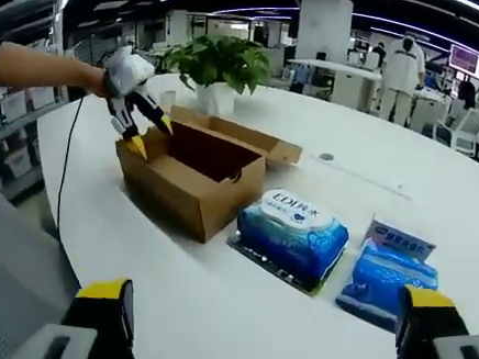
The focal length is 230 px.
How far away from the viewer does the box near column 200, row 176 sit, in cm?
That's 48.4 cm.
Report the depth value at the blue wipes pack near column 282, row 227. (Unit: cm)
Roughly 29.6 cm.
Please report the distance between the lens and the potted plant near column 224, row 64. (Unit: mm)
Approximately 694 mm.
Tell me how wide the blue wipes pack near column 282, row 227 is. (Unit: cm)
10.0 cm wide.
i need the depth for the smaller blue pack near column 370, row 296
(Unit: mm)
Roughly 236 mm.
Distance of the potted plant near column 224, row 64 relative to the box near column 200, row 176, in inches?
Roughly 16.9 in.
